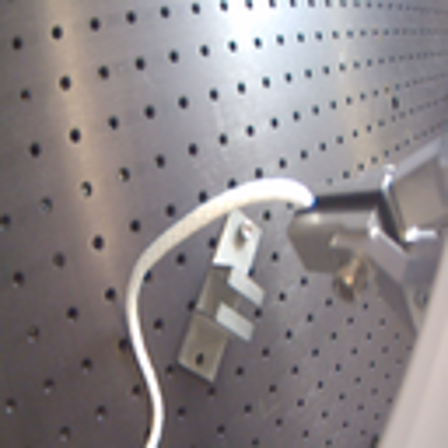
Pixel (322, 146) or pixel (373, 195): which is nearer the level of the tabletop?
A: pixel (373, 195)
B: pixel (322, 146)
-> B: pixel (322, 146)
